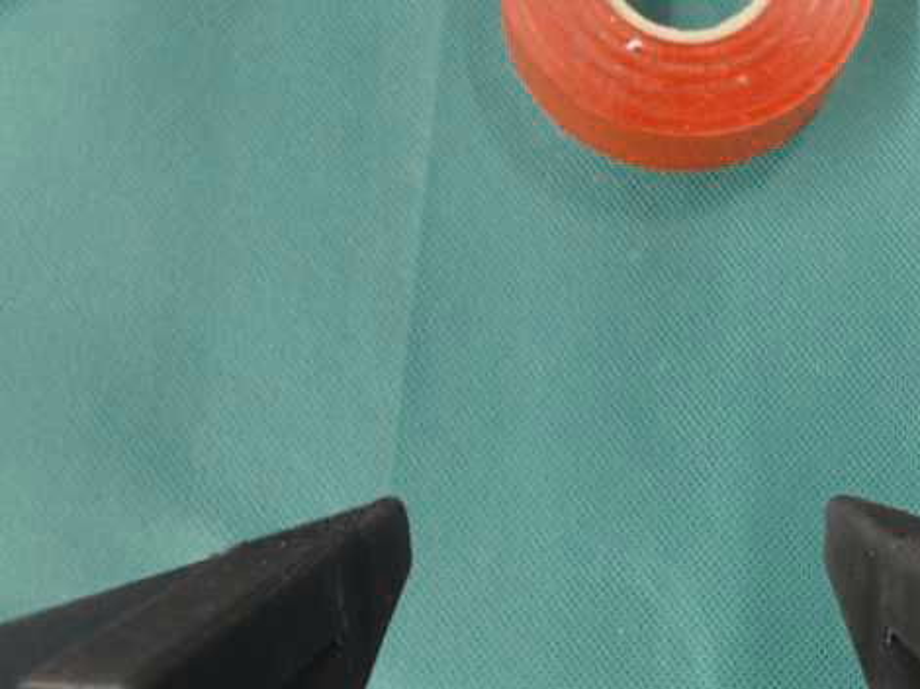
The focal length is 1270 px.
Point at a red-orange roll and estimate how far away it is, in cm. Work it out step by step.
Location: (654, 96)
Opposite edges: (527, 85), (830, 85)
Apparent size = 830 - 527 = 303 px
Actual size ≈ 5.9 cm
Depth = focal length * actual size / apparent size = 1270 * 5.9 / 303 = 24.7 cm
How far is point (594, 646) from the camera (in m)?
0.247
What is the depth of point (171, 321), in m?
0.252
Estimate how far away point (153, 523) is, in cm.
24.7
